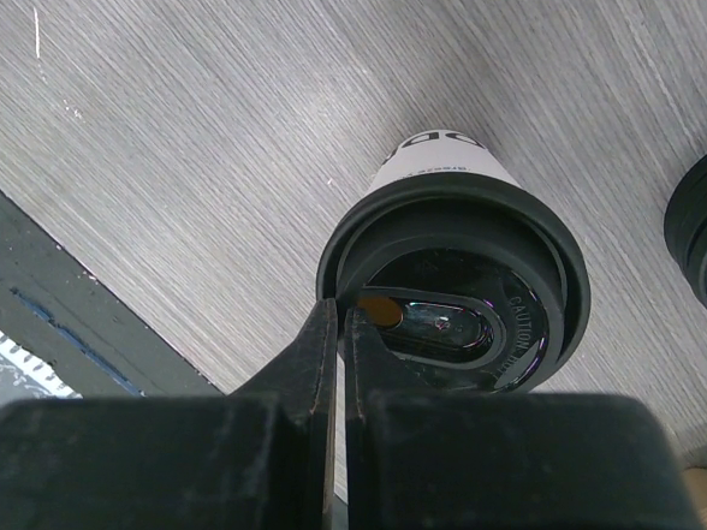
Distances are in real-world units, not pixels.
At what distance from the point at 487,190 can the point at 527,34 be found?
4.92 inches

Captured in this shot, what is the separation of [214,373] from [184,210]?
0.429 feet

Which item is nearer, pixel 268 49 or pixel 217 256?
pixel 268 49

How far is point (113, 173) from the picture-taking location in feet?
0.899

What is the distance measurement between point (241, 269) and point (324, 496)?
24.2 centimetres

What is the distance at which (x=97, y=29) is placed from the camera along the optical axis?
23.4 cm

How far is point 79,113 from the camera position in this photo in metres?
0.258

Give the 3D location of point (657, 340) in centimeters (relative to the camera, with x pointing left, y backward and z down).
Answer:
(-18.4, -28.5, 4.6)

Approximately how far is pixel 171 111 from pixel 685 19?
0.247 metres

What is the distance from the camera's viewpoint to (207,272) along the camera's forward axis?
301 millimetres

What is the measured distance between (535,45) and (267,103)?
13.2 centimetres

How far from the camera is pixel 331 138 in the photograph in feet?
0.810

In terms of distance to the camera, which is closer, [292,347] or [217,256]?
[292,347]

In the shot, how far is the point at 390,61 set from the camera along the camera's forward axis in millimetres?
224

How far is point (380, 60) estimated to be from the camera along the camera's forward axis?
8.84 inches

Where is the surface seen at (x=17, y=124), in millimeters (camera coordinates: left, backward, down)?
(194, -266, -81)

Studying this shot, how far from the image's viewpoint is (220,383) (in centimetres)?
35.2

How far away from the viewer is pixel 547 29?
0.209 meters

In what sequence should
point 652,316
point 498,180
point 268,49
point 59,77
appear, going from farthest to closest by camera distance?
point 652,316 → point 59,77 → point 268,49 → point 498,180

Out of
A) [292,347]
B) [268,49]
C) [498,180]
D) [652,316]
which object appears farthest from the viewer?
[652,316]

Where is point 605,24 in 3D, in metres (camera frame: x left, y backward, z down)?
(-0.111, -0.205, -0.106)

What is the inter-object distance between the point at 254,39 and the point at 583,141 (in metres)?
0.169

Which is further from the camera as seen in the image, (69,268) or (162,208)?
(69,268)
